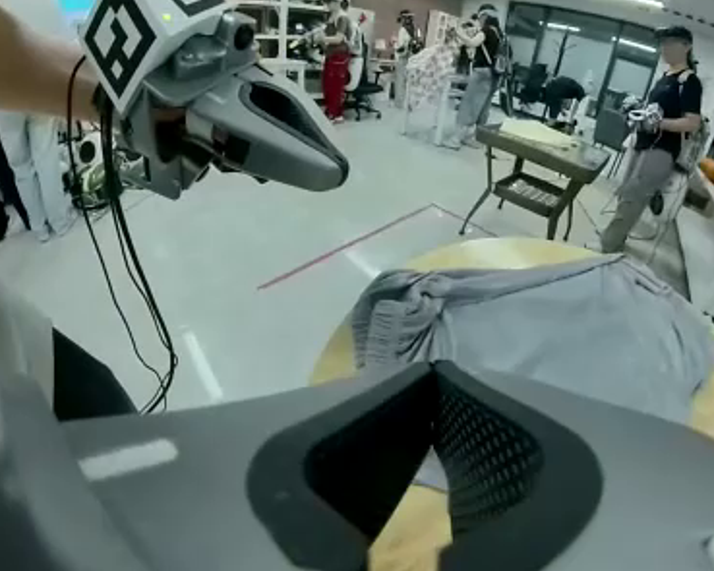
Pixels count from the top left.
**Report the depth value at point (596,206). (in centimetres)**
201.7 centimetres

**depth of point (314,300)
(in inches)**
52.3 inches

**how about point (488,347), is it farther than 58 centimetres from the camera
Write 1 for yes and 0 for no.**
0

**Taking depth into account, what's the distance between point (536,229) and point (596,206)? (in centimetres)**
104.2 centimetres

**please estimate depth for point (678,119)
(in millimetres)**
777 millimetres

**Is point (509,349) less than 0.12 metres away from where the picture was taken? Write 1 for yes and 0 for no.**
0

